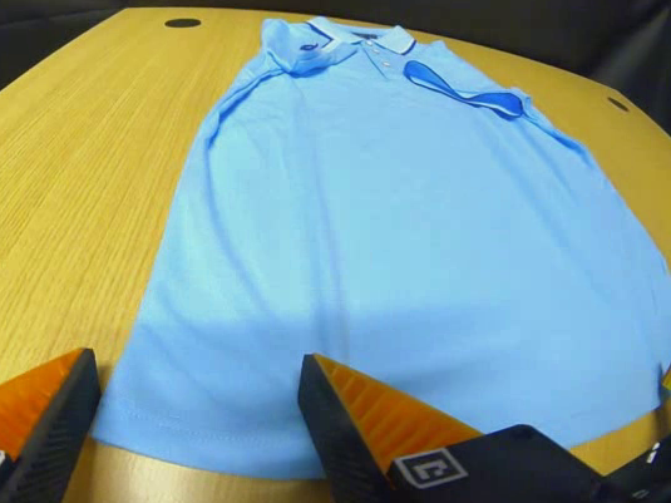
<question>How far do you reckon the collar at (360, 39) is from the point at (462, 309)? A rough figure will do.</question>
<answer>Roughly 45cm</answer>
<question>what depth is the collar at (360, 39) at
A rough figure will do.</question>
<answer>Roughly 48cm</answer>
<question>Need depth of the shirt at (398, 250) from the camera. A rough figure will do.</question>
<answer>Roughly 22cm</answer>
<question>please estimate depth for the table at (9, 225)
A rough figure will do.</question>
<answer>Roughly 16cm</answer>
